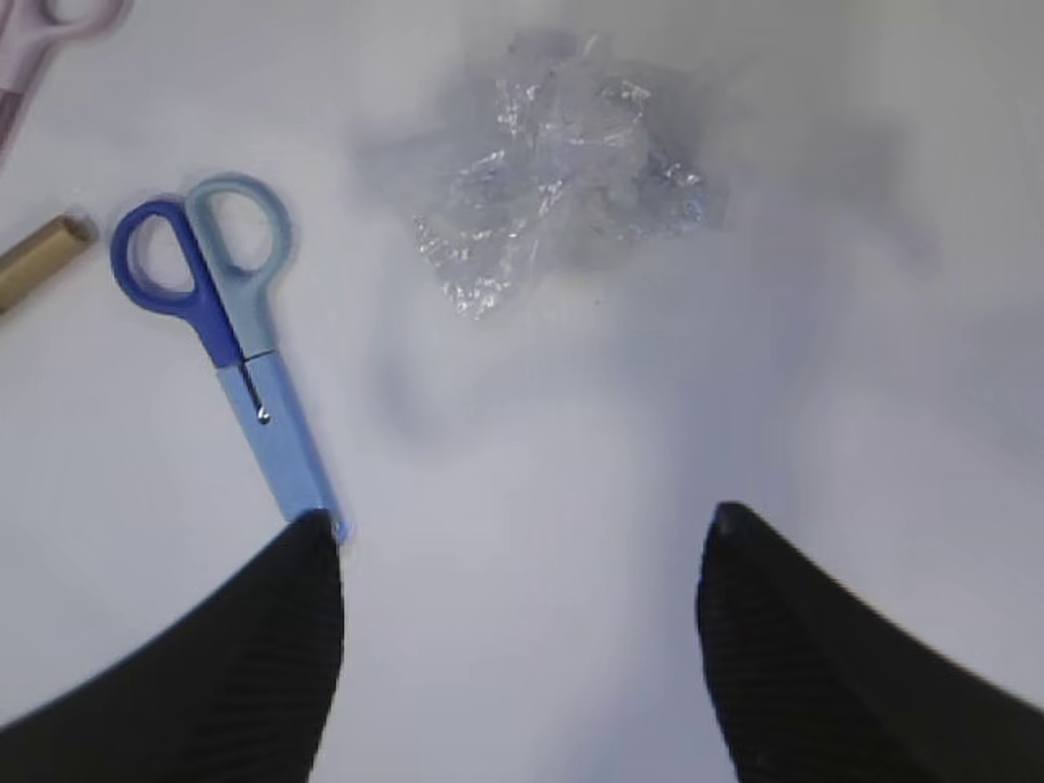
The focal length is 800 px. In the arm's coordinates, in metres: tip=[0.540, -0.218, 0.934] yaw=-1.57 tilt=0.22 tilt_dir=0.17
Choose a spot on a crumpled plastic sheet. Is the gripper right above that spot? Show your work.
Crumpled plastic sheet: at (557, 162)
Going straight down, the gripper lands at: (525, 350)
Gap right in the image: about 0.009 m
Gap up in the image: about 0.058 m
Image right, in the arm's axes = (cos(yaw), sin(yaw)) = (cos(-1.57), sin(-1.57)) = (0.001, -1.000)
Image up, in the arm's axes = (-sin(yaw), cos(yaw)) = (1.000, 0.001)
Move = gap right * image right + gap up * image up = 0.009 * (0.001, -1.000) + 0.058 * (1.000, 0.001) = (0.058, -0.009) m
New position = tip + move = (0.540, -0.218) + (0.058, -0.009) = (0.598, -0.227) m
Distance to move = sqrt(0.058^2 + (-0.009)^2) = 0.059 m
Lined up (within 0.02 m)? 0.059 >= 0.02, so no
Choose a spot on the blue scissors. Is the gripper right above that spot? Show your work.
Blue scissors: at (227, 327)
Going straight down, the gripper lands at: (525, 350)
Gap right in the image: about -0.093 m
Gap up in the image: about 0.007 m
Image right, in the arm's axes = (cos(yaw), sin(yaw)) = (cos(-1.57), sin(-1.57)) = (0.001, -1.000)
Image up, in the arm's axes = (-sin(yaw), cos(yaw)) = (1.000, 0.001)
Move = gap right * image right + gap up * image up = -0.093 * (0.001, -1.000) + 0.007 * (1.000, 0.001) = (0.007, 0.093) m
New position = tip + move = (0.540, -0.218) + (0.007, 0.093) = (0.547, -0.125) m
Distance to move = sqrt(0.007^2 + 0.093^2) = 0.093 m
Lined up (within 0.02 m)? 0.093 >= 0.02, so no
